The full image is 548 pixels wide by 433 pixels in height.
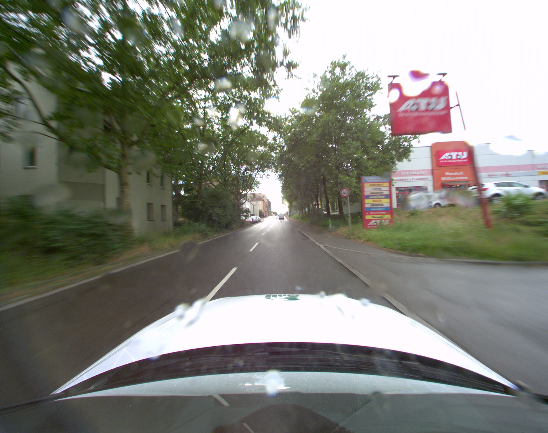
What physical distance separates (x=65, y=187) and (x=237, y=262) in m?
12.4

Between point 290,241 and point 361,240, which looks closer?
point 361,240

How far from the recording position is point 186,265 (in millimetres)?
6599

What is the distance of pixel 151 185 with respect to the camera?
1928cm

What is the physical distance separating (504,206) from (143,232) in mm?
17731

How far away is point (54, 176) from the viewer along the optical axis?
12.7 m

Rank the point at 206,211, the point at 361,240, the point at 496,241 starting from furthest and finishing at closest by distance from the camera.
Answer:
the point at 206,211 > the point at 361,240 > the point at 496,241

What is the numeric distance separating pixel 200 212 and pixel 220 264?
36.3ft

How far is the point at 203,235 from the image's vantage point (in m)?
14.5

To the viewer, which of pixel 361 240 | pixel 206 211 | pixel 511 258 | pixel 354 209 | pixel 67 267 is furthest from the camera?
pixel 354 209

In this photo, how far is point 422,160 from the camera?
2551cm

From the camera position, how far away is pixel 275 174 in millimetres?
34274

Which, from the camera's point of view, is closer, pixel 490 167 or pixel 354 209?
pixel 490 167

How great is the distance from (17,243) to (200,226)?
358 inches

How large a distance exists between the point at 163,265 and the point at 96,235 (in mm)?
2060

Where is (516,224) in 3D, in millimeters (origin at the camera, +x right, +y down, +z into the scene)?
(11516, 358, 9610)

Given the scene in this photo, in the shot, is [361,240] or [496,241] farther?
[361,240]

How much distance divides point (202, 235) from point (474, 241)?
13646 millimetres

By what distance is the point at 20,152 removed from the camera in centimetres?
1277

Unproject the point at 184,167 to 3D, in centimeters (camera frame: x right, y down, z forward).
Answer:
(-618, -334, 1458)

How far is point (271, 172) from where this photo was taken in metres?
32.1

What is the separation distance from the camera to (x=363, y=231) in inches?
492

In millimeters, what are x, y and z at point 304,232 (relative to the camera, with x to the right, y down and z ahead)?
(2761, 1369, 18525)
